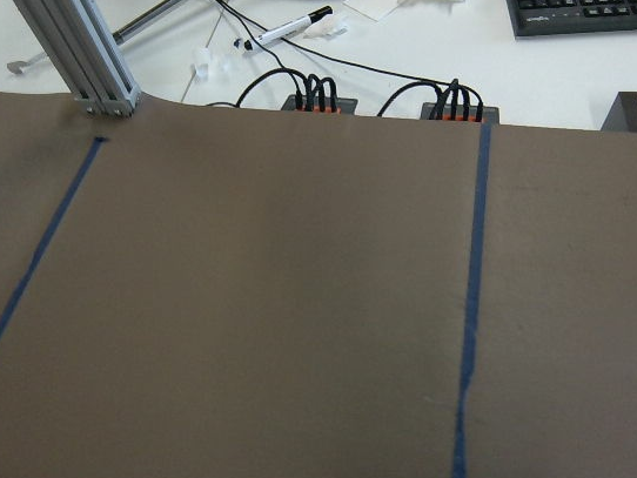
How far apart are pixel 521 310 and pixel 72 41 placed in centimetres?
46.8

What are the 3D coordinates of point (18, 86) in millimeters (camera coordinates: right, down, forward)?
(-446, -227, 807)

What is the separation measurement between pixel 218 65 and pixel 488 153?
44.0 cm

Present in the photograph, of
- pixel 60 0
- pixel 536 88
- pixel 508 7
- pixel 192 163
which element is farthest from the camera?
pixel 508 7

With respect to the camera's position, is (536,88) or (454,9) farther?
(454,9)

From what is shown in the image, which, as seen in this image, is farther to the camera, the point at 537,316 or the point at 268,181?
the point at 268,181

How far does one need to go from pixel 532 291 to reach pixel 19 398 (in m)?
0.42

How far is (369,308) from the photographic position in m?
0.45

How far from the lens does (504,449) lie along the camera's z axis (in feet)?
1.25

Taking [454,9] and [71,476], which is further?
[454,9]

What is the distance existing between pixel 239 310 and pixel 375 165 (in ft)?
0.63

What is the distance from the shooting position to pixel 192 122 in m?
0.58

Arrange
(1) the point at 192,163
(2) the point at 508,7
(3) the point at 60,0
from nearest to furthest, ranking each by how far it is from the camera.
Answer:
(3) the point at 60,0
(1) the point at 192,163
(2) the point at 508,7

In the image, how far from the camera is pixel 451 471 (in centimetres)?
37.7

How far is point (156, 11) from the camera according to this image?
81.0 cm

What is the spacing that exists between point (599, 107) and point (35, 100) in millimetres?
673

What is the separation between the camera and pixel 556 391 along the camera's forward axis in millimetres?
398

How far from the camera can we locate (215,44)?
2.653 feet

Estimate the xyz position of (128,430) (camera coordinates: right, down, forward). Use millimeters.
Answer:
(-144, 146, 416)

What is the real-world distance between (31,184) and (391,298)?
0.39 m

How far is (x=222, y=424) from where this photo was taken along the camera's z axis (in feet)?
1.35

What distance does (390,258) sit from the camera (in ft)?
1.54

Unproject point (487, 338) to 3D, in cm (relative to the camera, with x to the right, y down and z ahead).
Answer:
(13.2, 7.8, 42.4)
